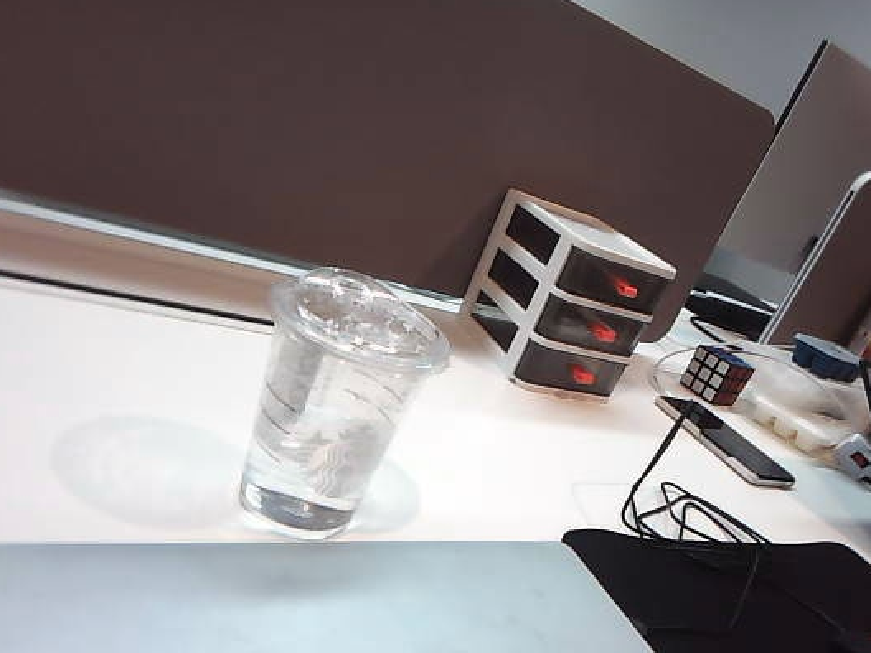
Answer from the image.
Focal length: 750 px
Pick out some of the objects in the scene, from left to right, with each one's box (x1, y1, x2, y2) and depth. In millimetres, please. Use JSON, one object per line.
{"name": "clear plastic cup", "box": [241, 269, 450, 539], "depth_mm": 345}
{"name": "white drawer organizer", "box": [460, 190, 676, 401], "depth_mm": 708}
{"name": "smartphone", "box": [655, 396, 795, 488], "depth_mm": 783}
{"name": "rubik's cube", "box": [680, 345, 754, 406], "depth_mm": 951}

